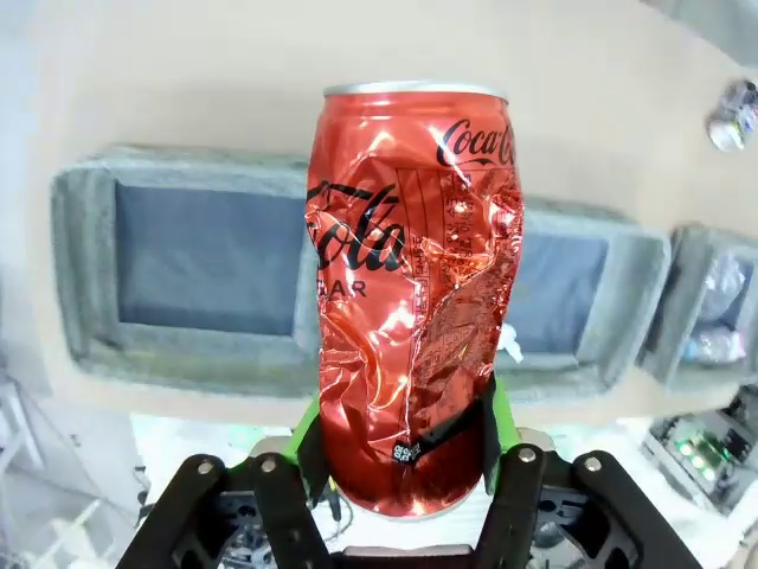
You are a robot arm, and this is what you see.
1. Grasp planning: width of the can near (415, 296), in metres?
0.050
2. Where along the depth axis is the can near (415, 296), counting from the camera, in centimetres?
10.1
